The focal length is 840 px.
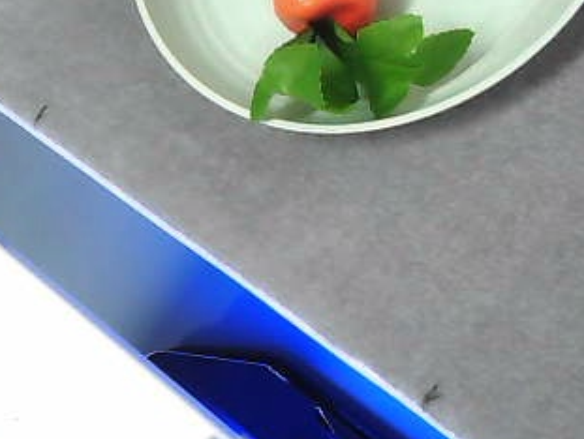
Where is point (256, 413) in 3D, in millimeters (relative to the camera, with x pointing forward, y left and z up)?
(1020, 43, -238)

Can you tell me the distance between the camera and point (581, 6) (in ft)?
1.062

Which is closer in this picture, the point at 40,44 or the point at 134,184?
the point at 134,184

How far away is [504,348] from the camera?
317mm

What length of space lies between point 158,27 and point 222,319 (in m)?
0.804

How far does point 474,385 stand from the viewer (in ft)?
1.036

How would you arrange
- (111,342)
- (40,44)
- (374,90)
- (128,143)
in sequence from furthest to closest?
(40,44) → (128,143) → (111,342) → (374,90)

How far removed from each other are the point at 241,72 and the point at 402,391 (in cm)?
15.1

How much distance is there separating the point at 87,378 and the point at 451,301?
15.4cm

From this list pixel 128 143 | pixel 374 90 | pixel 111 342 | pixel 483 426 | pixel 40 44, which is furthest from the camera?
pixel 40 44

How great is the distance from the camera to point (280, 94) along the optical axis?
0.361 metres

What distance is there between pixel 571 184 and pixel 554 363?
0.221 ft

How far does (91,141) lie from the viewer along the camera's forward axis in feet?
1.263

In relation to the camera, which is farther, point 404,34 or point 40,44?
point 40,44

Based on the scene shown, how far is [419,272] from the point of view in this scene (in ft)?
1.092

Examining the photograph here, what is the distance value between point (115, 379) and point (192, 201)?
8.3cm

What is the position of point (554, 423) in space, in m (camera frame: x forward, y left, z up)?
(0.305, -0.094, -0.073)

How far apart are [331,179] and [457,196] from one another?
0.166ft

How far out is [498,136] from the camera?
34.0 centimetres

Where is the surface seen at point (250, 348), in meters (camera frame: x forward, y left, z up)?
(1.116, 0.055, -0.171)

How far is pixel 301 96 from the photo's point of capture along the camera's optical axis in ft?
1.074

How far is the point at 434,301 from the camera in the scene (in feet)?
1.077
